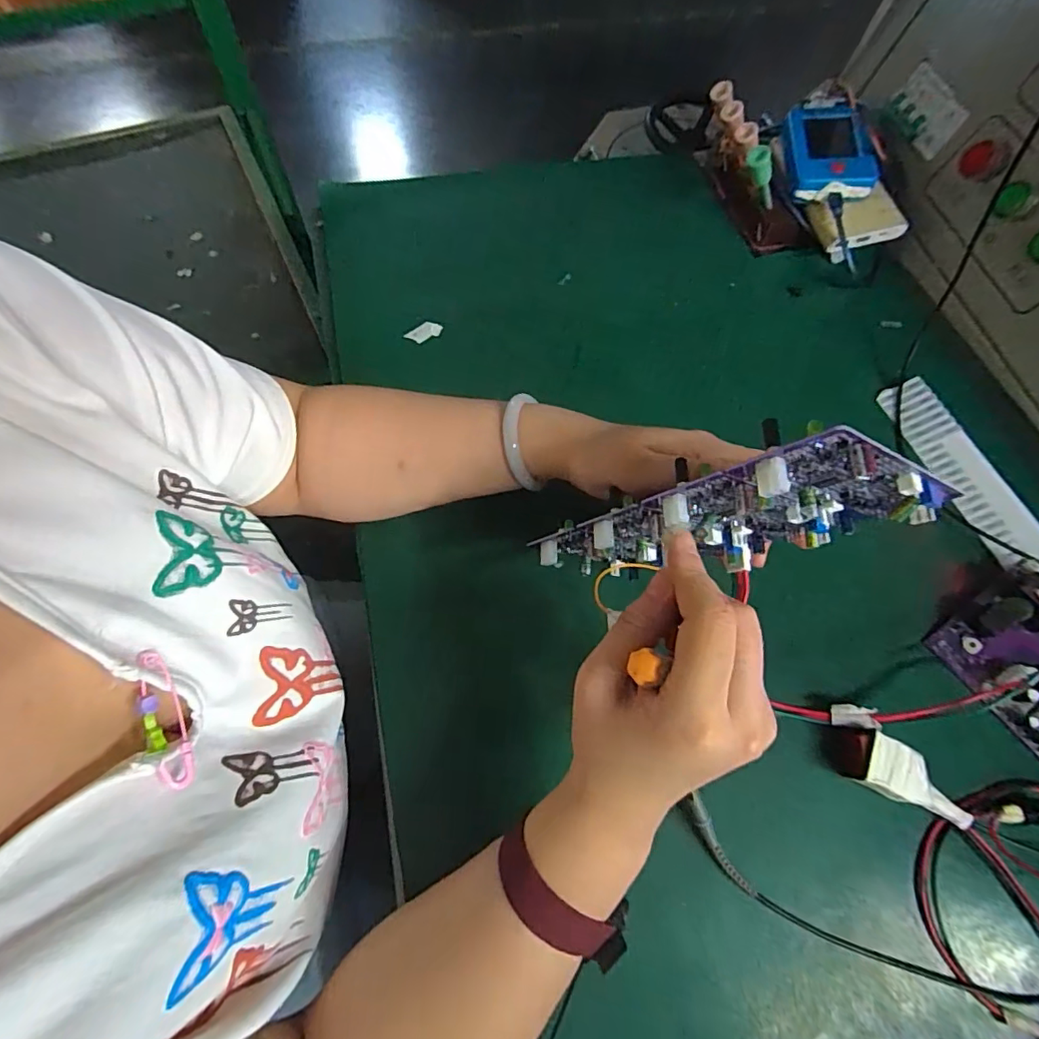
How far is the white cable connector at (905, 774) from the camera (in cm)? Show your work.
Edge pixels: (840, 749), (973, 818)
Actual size ≈ 9.2 cm
Size in the image = √((973 - 840)² + (818 - 749)²) = 150 px
Focal length ≈ 530 px
Distance from the camera = focal length · actual size / size in the image = 530 · 9.2 / 150 = 32.5 cm
